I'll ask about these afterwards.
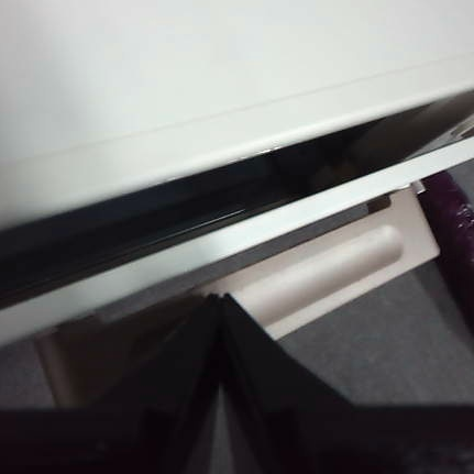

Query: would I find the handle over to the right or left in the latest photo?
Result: right
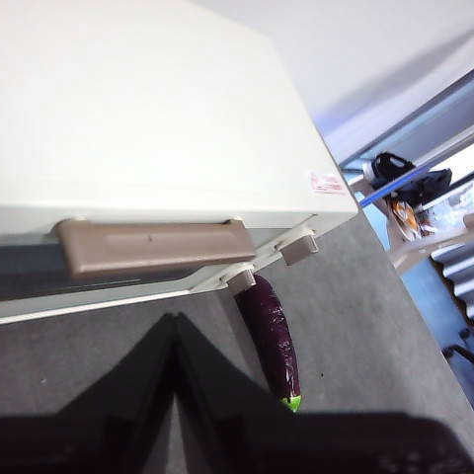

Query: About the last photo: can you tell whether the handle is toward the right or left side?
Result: left
